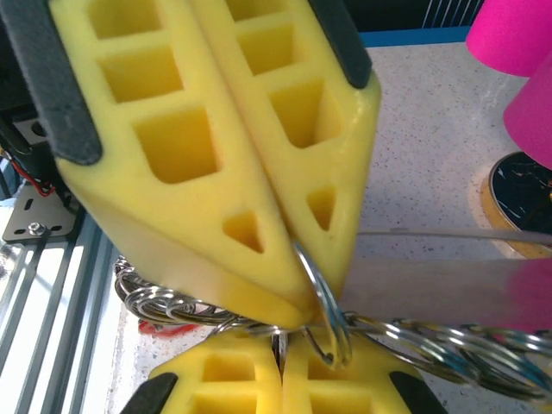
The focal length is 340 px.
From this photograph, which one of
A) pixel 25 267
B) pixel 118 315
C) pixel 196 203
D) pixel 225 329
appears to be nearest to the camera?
pixel 196 203

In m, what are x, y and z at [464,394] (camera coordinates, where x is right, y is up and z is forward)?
(0.143, -0.141, 0.255)

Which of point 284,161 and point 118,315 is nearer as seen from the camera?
point 284,161

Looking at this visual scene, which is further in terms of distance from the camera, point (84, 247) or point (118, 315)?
point (84, 247)

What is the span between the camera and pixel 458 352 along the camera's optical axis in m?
0.07

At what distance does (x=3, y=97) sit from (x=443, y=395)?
0.31 meters

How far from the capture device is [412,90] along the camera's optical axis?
0.50 metres

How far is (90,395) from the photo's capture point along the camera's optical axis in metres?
0.26

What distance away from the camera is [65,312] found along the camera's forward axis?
0.968 feet

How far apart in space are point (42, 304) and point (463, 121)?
1.736 feet

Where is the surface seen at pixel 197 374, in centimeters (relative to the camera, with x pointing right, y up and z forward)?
(-1.5, -3.1, 6.4)

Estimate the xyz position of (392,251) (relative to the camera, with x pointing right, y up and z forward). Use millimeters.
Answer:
(113, -40, 331)

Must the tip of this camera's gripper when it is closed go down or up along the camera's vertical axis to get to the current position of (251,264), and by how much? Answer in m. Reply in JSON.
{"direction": "up", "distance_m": 0.027}

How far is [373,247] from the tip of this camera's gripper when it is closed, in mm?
259

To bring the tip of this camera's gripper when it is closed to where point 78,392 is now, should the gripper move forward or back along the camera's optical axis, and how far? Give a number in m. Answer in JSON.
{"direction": "forward", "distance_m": 0.165}

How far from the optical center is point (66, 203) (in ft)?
1.16

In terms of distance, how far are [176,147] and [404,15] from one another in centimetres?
70.2

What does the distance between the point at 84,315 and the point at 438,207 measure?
0.36 metres

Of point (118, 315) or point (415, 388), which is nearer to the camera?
point (415, 388)

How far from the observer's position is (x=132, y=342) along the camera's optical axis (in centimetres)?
27.8

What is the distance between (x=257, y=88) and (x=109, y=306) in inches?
12.07

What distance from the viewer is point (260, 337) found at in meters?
0.08

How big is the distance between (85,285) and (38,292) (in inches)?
1.59

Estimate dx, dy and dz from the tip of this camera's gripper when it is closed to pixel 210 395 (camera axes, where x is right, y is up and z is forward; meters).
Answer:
(-0.013, 0.002, -0.034)

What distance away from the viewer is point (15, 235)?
331mm

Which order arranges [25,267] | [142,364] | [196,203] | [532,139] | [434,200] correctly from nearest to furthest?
[196,203] → [532,139] → [142,364] → [25,267] → [434,200]

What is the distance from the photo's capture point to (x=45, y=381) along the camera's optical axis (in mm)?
262
